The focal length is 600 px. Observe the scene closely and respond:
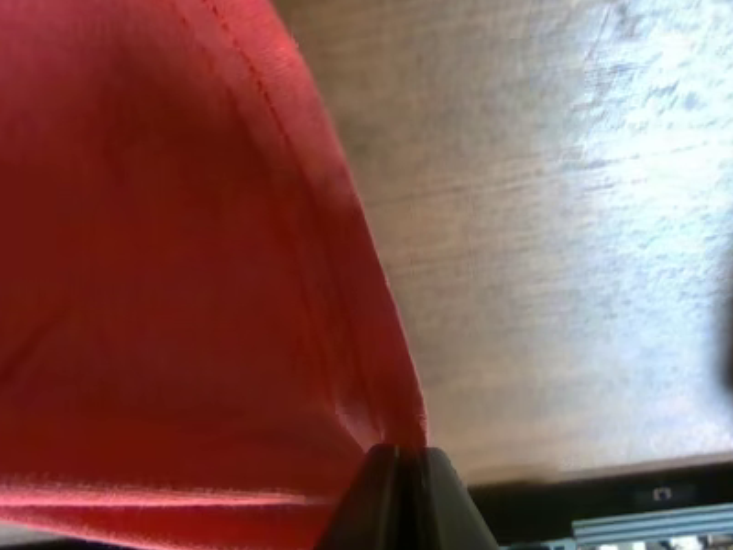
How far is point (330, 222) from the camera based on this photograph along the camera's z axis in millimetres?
142

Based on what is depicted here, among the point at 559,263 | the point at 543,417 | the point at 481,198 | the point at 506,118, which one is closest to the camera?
the point at 506,118

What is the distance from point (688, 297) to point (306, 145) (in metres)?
0.142

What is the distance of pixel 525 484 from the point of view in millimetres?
332

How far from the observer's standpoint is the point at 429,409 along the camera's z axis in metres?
0.256

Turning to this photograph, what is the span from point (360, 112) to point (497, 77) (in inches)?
1.27

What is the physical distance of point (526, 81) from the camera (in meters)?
0.130

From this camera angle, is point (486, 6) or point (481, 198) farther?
point (481, 198)

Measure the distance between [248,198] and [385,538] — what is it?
9.4 cm

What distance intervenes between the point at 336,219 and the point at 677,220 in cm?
10.0

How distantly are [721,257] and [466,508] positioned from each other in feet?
0.491

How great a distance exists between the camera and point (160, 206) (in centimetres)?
14.5

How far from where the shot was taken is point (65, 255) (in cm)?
15.6

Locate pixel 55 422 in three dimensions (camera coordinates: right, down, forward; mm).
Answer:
(-92, 44, 184)

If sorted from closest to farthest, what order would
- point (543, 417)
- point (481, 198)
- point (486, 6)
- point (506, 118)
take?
point (486, 6) → point (506, 118) → point (481, 198) → point (543, 417)

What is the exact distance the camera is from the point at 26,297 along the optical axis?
0.543 ft

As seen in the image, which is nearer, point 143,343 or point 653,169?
point 653,169

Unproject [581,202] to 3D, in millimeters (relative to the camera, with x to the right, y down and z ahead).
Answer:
(59, -20, 160)

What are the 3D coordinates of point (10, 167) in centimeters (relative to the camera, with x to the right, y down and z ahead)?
(-8.2, -2.5, 14.0)

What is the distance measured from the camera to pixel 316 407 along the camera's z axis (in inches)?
6.97

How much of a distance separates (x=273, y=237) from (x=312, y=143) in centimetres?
2.8

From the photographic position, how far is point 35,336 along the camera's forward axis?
173mm

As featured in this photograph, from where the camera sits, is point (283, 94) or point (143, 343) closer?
point (283, 94)
